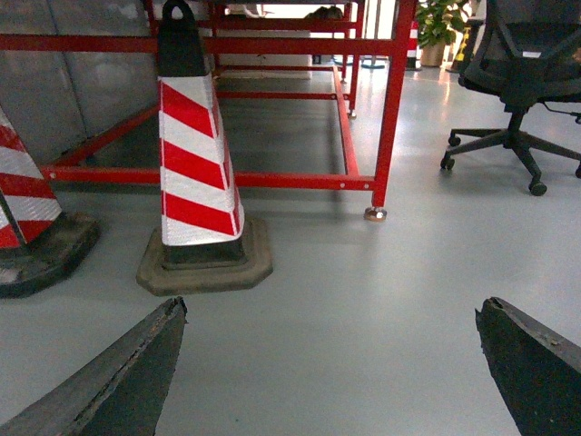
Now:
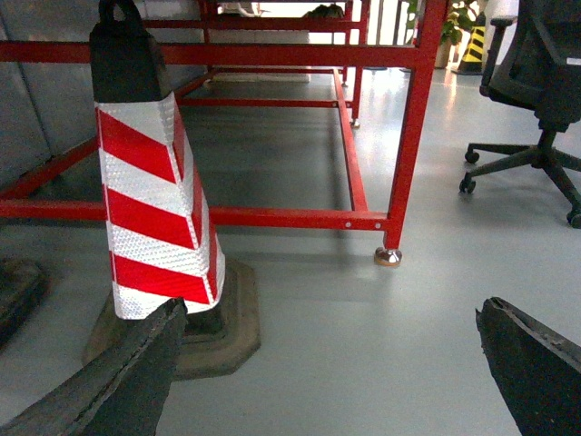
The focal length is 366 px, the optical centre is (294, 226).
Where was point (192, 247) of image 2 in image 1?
[223, 188]
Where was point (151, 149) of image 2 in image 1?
[197, 111]
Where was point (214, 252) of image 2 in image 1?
[237, 199]
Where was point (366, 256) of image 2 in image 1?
[357, 214]
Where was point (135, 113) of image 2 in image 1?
[187, 84]
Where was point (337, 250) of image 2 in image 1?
[333, 210]
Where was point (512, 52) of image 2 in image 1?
[481, 48]
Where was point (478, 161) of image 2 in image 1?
[460, 144]
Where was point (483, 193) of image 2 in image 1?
[461, 169]
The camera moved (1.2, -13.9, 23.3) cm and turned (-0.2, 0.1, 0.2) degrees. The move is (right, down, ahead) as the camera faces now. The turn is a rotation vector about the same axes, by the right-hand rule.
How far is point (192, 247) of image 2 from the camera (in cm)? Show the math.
Same point in image 1: (223, 188)
Lens distortion: small
Corrected for the turn = (223, 188) rotated by (0.2, -0.1, -0.2) degrees = (222, 187)
Disparity in y = 187 - 247 = -60 px
Pixels from centre = 187 - 226 = -39 px
Depth = (focal length × move down - pixels from centre × move ahead) / disparity = (366 × (-13.9) - (-39) × 23.3) / (-60) = (-5087.4 - (-908.7)) / (-60) = -4178.7 / (-60) = 69.6 cm
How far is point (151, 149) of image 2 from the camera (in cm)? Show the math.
Same point in image 1: (197, 111)
Lens distortion: small
Corrected for the turn = (197, 111) rotated by (0.2, -0.1, -0.2) degrees = (196, 110)
Disparity in x = 196 - 151 = 45 px
Pixels from centre = 196 - 294 = -98 px
Depth = (focal length × move right - pixels from centre × move ahead) / disparity = (366 × 1.2 - (-98) × 23.3) / 45 = (439.2 - (-2283.4)) / 45 = 2722.6 / 45 = 60.5 cm
